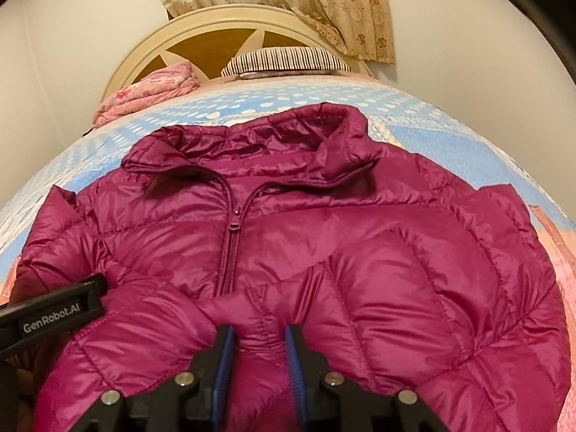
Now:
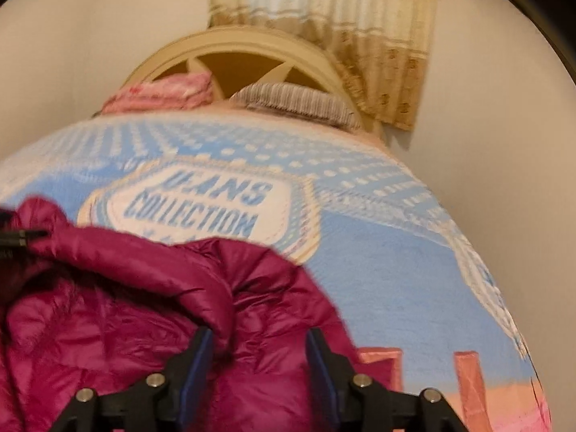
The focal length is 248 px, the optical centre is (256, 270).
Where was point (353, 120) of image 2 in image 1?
[342, 64]
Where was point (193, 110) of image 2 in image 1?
[188, 94]
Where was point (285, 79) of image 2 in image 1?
[263, 45]
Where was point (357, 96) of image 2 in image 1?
[335, 42]
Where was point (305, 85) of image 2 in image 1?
[284, 45]
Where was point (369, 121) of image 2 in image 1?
[354, 62]
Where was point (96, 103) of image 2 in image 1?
[80, 126]
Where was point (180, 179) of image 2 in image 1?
hidden
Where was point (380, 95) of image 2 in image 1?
[356, 37]
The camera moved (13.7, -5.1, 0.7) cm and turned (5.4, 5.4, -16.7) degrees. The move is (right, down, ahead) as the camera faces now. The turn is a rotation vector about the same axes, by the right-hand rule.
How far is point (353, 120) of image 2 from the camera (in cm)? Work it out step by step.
Match in image 1: (342, 64)
Lens distortion: too large to triangulate
Estimated depth ≈ 100.7 cm
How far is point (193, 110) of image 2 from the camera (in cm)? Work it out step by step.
Match in image 1: (188, 94)
Lens distortion: too large to triangulate
Estimated depth ≈ 95.0 cm
